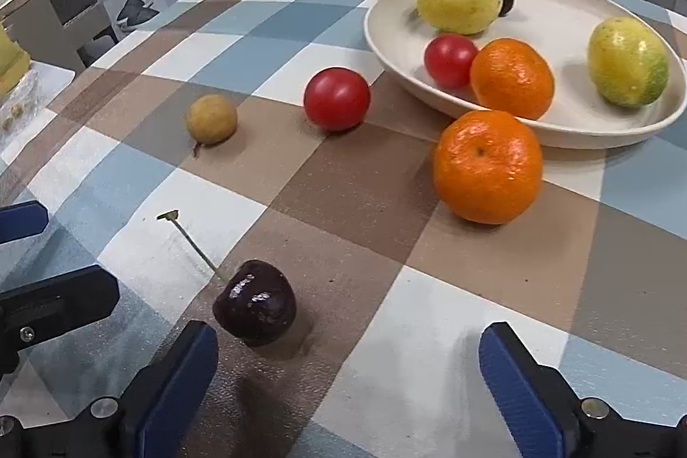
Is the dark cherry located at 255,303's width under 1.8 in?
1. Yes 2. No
1. Yes

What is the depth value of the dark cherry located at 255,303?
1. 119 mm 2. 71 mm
1. 119 mm

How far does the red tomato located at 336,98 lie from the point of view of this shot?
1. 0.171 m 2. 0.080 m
1. 0.171 m

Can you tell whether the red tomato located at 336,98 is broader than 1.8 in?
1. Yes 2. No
2. No

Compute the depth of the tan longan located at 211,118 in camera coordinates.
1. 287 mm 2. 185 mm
2. 185 mm

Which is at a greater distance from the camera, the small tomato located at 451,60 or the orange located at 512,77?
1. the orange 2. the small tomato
2. the small tomato

